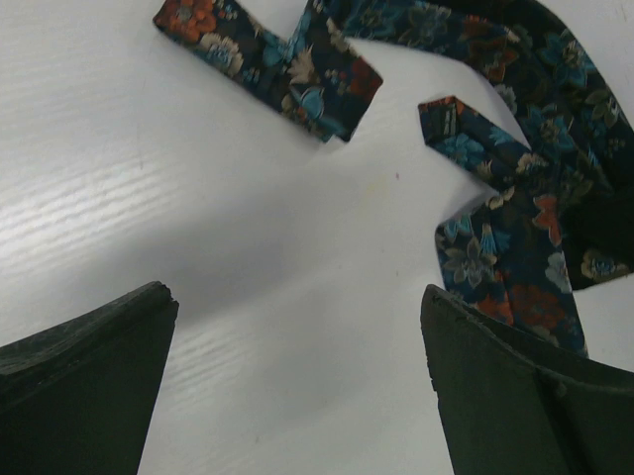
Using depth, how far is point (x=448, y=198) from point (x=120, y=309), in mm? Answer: Approximately 228 mm.
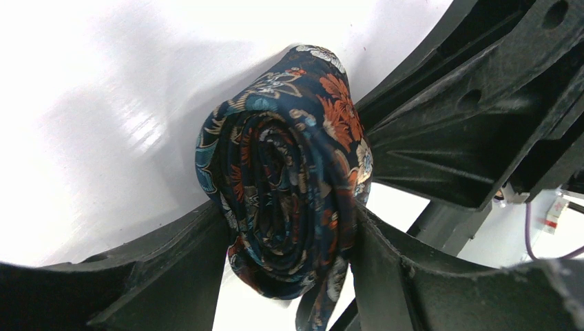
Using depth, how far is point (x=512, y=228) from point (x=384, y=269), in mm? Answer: Approximately 640 mm.
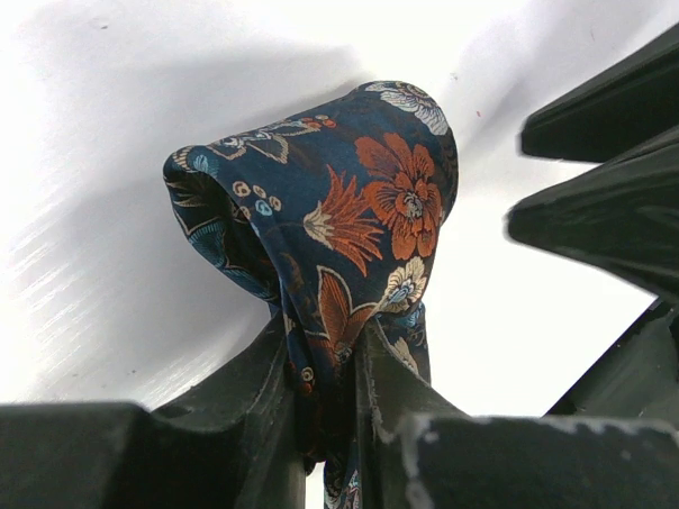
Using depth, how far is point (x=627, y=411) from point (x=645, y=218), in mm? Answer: Approximately 270 mm.
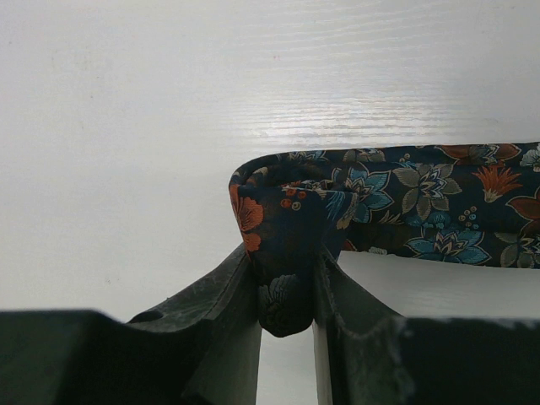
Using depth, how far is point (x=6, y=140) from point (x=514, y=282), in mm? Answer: Approximately 346 mm.
